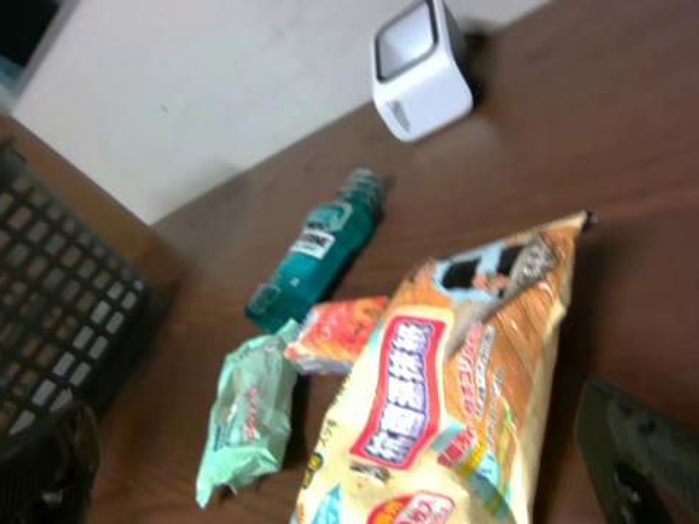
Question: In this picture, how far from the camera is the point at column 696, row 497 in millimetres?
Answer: 68 millimetres.

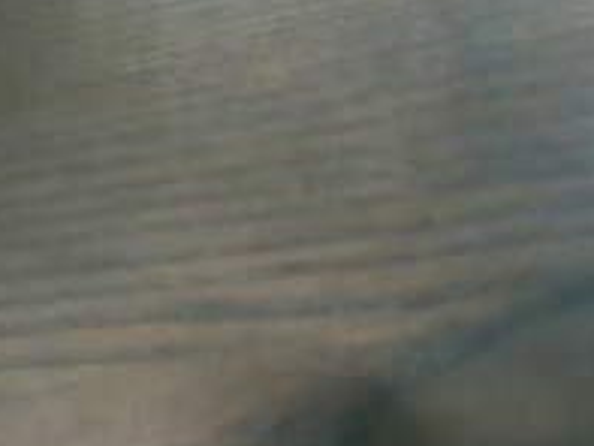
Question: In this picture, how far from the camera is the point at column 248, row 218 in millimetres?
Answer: 226 millimetres.

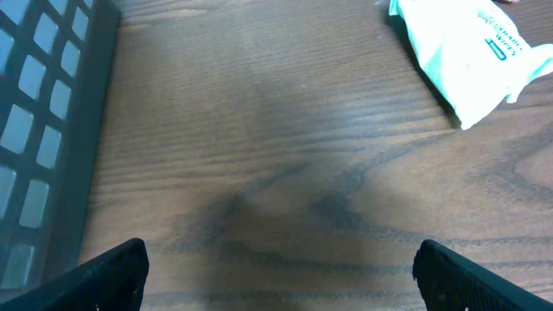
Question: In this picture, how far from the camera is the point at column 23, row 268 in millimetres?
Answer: 152 millimetres.

